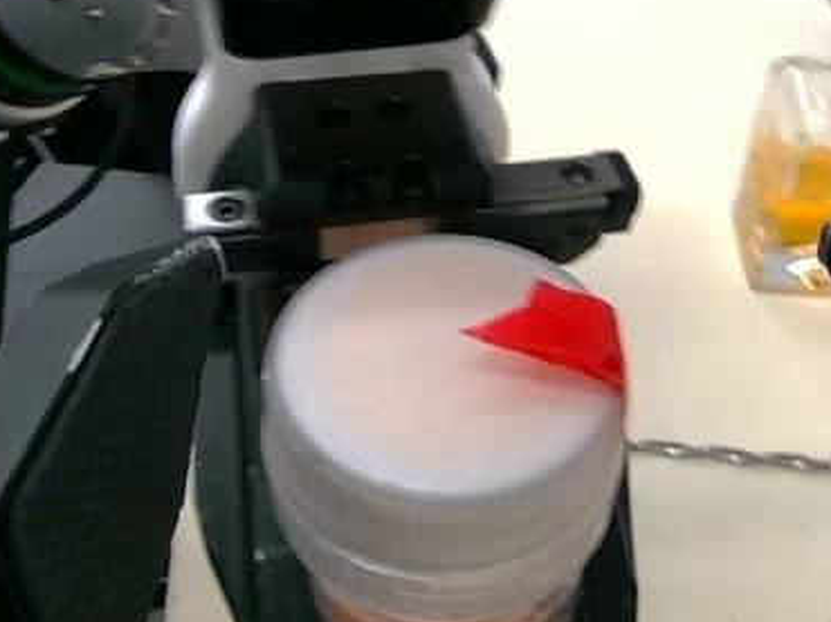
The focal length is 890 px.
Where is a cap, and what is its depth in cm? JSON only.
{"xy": [443, 468], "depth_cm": 8.0}
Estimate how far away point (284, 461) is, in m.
0.089
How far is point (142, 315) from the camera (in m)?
0.077
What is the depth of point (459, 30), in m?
0.137
